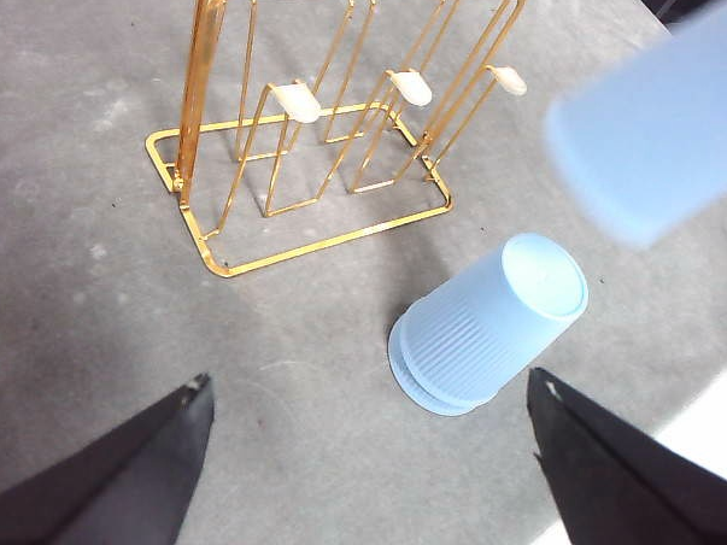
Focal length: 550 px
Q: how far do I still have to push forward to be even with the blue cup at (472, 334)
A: 174 millimetres.
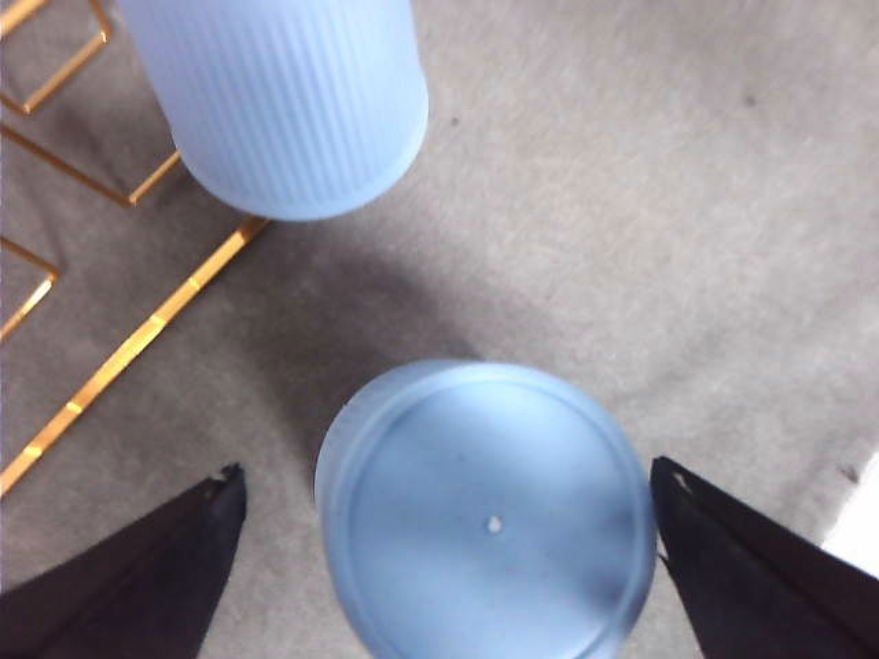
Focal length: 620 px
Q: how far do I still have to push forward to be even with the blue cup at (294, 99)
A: 56 millimetres.
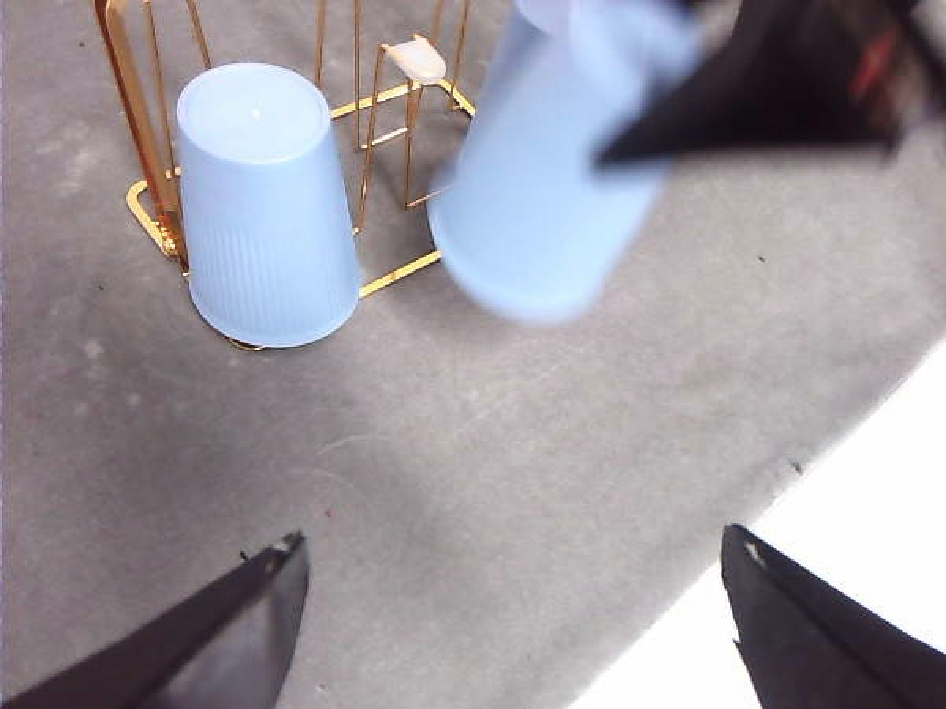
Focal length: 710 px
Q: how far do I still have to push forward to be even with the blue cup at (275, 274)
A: 200 millimetres.
